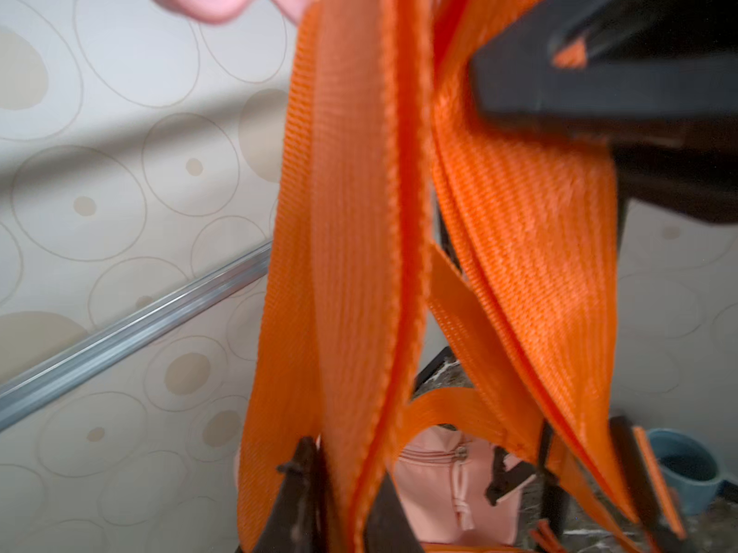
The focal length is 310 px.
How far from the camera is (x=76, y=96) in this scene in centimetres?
25.1

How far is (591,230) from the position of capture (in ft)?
0.333

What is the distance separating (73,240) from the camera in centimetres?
27.3

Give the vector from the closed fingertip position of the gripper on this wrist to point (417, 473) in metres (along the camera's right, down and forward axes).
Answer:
(0.070, 0.189, 0.315)

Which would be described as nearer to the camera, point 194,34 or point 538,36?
point 538,36

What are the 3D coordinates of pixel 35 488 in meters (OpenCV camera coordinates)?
(-0.367, 0.218, 0.301)

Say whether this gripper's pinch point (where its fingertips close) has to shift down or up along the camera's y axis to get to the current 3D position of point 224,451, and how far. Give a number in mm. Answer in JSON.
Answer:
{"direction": "down", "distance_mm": 203}

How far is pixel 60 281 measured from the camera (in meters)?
0.273

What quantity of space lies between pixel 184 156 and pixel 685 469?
0.752 metres

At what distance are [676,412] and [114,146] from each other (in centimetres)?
85.0

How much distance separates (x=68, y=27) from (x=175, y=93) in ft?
0.286

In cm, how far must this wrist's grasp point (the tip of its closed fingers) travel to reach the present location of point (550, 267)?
8.6

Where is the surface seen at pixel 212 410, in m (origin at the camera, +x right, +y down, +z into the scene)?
(-0.228, 0.182, 0.426)

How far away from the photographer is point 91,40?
0.817ft

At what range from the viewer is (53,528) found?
32.2 centimetres

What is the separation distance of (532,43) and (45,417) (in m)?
0.476

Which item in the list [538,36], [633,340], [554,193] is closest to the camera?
[538,36]

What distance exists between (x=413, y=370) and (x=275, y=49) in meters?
0.420

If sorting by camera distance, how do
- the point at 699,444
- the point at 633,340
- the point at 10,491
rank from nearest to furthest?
the point at 10,491
the point at 699,444
the point at 633,340

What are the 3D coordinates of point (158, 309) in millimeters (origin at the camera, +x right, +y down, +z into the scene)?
(-236, 35, 324)

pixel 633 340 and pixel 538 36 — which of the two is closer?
pixel 538 36

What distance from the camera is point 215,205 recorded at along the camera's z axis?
1.168 ft

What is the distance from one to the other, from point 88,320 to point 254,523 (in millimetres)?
362

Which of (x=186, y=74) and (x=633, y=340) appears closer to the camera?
(x=186, y=74)

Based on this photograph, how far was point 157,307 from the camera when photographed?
1.063 feet

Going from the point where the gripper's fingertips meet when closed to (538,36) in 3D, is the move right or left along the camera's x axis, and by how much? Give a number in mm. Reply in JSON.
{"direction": "right", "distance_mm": 44}

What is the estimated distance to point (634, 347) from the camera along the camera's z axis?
0.550 m
